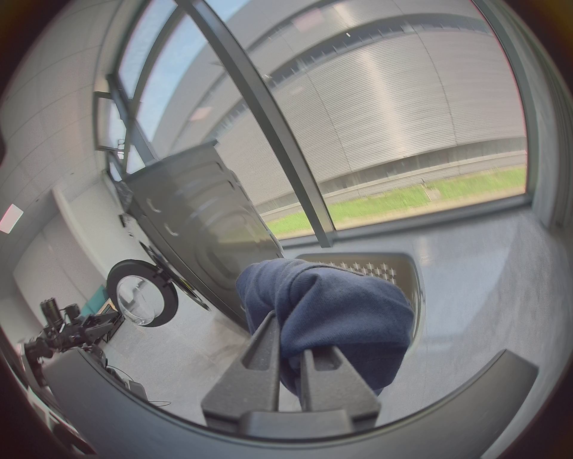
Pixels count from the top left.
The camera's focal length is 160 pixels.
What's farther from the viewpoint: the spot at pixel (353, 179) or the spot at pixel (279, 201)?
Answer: spot at pixel (279, 201)
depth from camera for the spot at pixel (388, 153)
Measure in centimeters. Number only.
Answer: 64.9
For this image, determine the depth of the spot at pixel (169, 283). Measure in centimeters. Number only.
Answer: 70.2
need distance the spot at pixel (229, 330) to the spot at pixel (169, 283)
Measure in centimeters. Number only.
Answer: 43.9
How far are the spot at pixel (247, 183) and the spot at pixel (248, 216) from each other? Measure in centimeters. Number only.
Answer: 55.9
